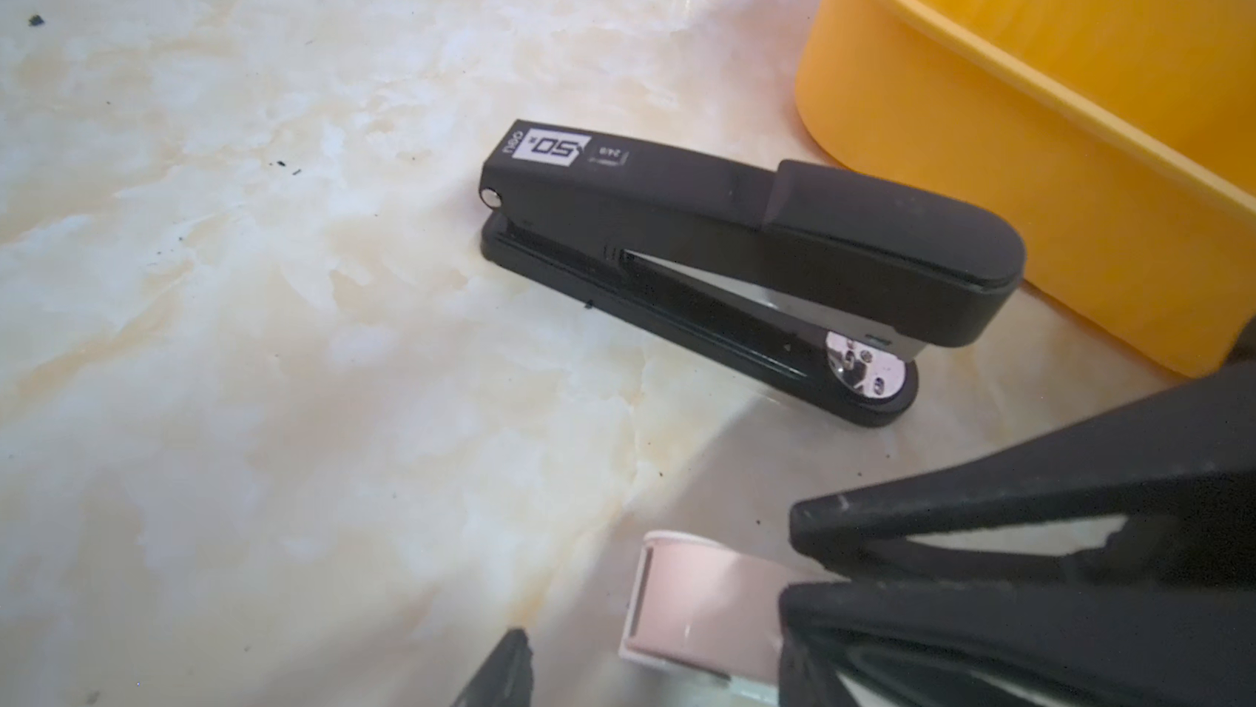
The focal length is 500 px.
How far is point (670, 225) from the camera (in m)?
0.134
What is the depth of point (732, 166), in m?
0.136
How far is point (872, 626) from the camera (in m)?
0.081
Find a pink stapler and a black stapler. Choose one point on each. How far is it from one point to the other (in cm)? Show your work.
Pink stapler: at (693, 604), depth ≈ 10.5 cm
Black stapler: at (726, 238), depth ≈ 13.1 cm
Offset in the image plane ≈ 8.0 cm
Depth offset = 13.1 - 10.5 = 2.6 cm
Distance = sqrt(offset in the image plane^2 + depth offset^2) = sqrt(8.0^2 + 2.6^2) = 8.4 cm
